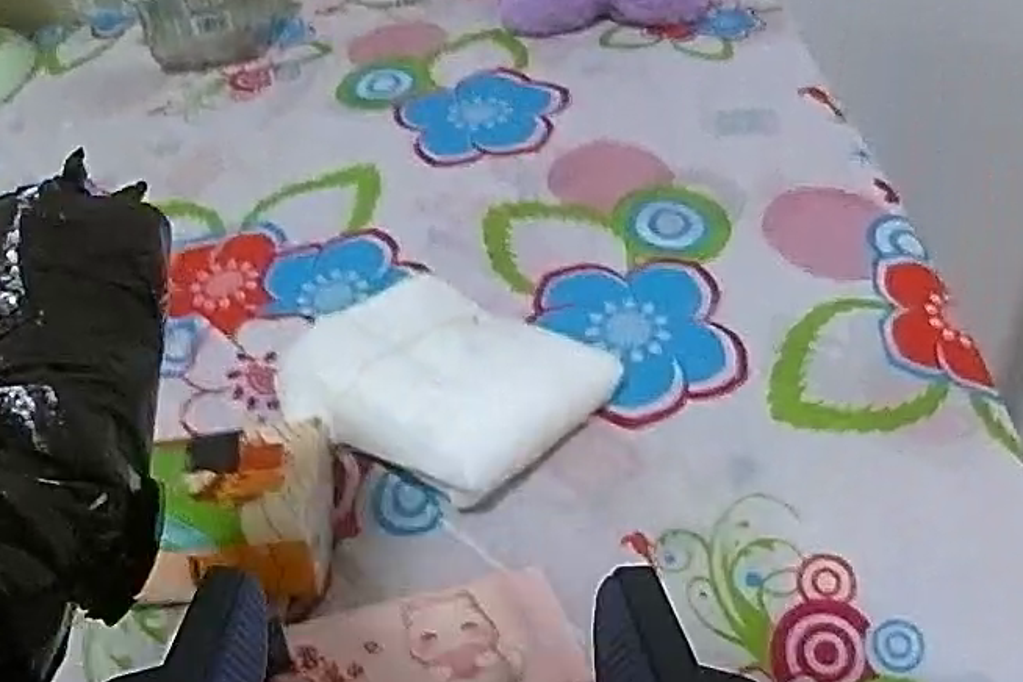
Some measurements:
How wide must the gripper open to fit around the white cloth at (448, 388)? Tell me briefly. The white cloth at (448, 388): about 88mm.
